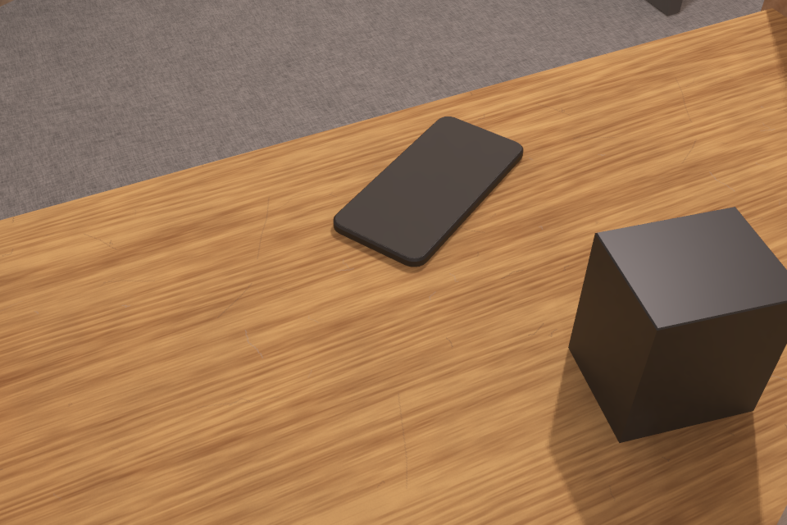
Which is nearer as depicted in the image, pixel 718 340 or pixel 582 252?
pixel 718 340

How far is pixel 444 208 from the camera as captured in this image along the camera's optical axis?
63.2 centimetres

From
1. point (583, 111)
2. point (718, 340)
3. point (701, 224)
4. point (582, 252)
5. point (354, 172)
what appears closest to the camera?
point (718, 340)

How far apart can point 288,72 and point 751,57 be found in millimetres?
1191

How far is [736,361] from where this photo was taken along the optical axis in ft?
1.57

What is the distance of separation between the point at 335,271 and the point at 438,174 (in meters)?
0.12

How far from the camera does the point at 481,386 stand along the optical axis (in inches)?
20.97

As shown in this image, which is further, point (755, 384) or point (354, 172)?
point (354, 172)

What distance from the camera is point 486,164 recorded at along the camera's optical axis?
2.190ft

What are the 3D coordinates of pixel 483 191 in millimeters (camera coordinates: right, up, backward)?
(64, 51, -646)

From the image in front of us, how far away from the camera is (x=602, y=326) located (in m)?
0.50

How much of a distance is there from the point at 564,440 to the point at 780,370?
146 millimetres

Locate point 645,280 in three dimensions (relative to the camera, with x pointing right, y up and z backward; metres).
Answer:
(0.128, -0.009, -0.460)

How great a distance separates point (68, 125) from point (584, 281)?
1.42 meters

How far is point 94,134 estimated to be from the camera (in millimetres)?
1685

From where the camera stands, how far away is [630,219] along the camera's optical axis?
0.64 meters

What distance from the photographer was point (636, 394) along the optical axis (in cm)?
47.4
